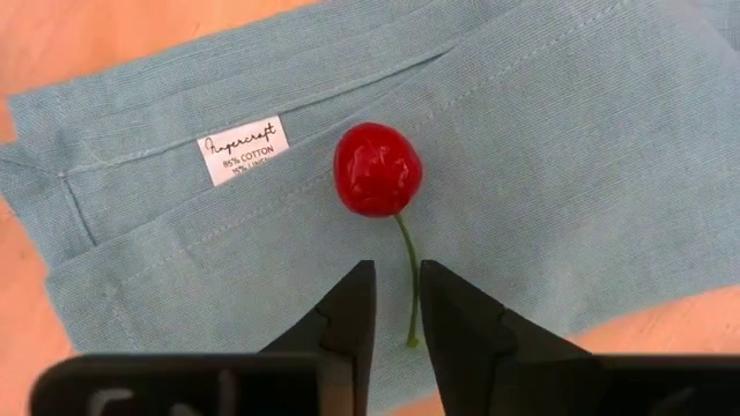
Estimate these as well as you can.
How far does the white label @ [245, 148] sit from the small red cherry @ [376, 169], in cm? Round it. 4 cm.
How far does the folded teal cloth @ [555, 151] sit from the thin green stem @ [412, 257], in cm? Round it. 5 cm.
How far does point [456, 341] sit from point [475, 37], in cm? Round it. 8 cm.
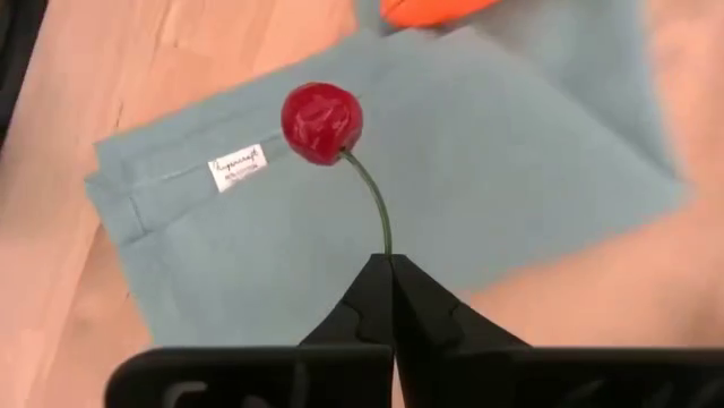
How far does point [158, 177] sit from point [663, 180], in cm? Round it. 23 cm.
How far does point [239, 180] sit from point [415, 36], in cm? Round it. 10 cm.
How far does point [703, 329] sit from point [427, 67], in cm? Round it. 17 cm.
